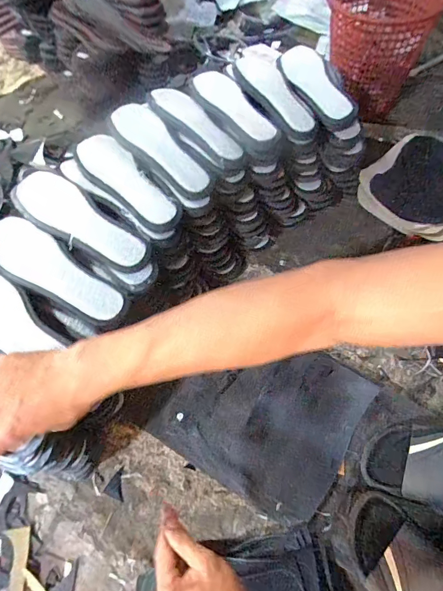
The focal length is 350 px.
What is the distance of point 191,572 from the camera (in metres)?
0.335

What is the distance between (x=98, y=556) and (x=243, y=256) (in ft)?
1.871

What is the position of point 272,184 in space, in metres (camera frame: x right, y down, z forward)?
(0.097, -0.201, 0.666)

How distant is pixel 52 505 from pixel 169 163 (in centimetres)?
58.0

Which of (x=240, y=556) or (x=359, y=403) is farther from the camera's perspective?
(x=359, y=403)

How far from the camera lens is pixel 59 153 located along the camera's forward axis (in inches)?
36.78

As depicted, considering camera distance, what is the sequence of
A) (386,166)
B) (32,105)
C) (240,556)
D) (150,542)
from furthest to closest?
(32,105)
(386,166)
(150,542)
(240,556)

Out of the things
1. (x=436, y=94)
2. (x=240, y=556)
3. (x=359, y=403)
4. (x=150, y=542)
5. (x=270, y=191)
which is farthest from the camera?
(x=436, y=94)

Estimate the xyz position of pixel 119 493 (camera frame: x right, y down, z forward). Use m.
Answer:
(-0.164, 0.324, 0.554)

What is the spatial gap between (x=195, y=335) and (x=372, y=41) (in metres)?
0.792

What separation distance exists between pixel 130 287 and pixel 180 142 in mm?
265

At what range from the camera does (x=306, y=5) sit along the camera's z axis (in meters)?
1.162

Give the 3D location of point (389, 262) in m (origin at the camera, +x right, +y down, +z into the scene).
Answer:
(0.131, -0.024, 0.270)

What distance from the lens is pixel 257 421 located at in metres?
0.597

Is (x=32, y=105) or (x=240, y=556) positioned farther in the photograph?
(x=32, y=105)

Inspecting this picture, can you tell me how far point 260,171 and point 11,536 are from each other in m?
0.736

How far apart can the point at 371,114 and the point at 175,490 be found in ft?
3.191

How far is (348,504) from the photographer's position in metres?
0.500

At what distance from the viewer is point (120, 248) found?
1.676 feet

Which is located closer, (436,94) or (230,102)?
(230,102)

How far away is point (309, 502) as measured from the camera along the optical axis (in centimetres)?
51.2

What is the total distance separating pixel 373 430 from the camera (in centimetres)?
56.0

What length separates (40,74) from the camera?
1.142 metres
